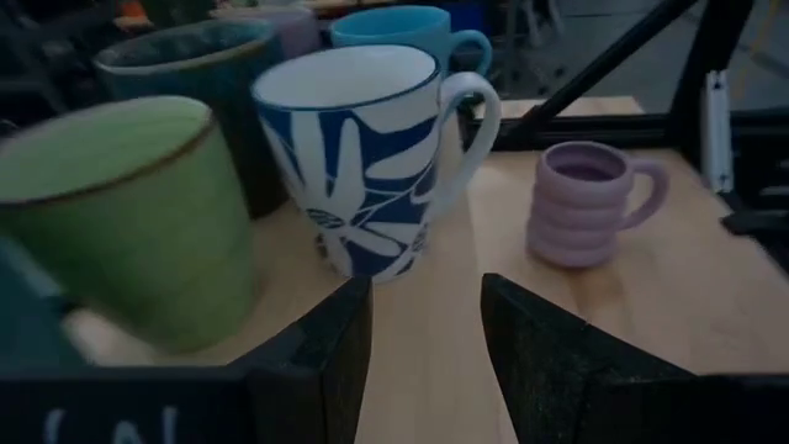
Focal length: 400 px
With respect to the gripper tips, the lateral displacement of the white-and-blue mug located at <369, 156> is 2.2 cm left.
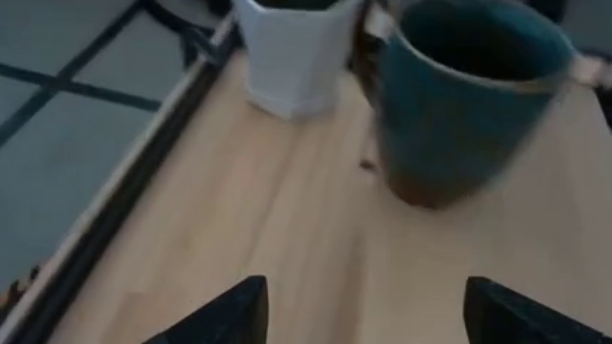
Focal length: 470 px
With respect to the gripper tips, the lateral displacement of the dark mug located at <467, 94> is 5.4 cm right.
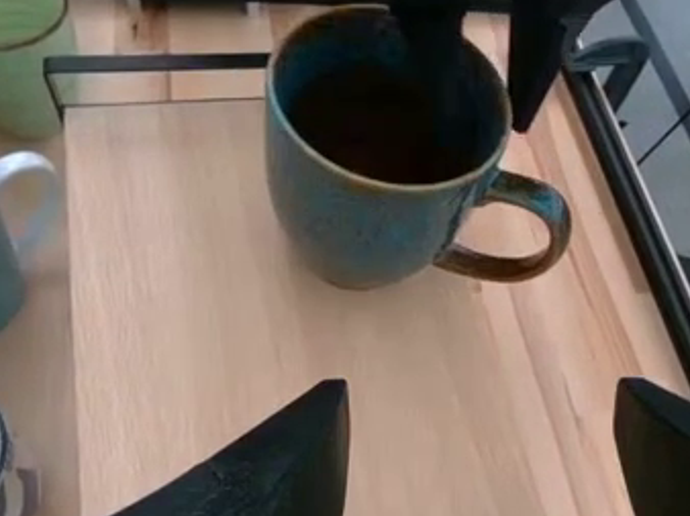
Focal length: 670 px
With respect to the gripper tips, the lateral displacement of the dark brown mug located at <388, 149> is 3.0 cm left.
